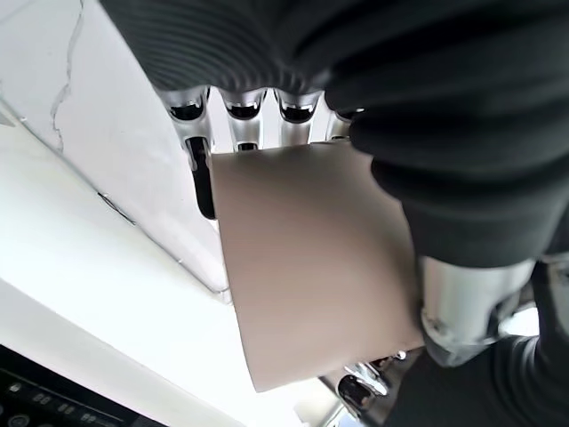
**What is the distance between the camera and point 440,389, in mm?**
138 millimetres.

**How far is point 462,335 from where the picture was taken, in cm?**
9.0 centimetres.

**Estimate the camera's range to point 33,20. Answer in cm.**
57.5 centimetres.

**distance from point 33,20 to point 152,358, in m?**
0.747 metres.

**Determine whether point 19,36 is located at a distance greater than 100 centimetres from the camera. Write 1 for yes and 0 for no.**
0

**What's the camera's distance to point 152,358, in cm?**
29.4 centimetres.

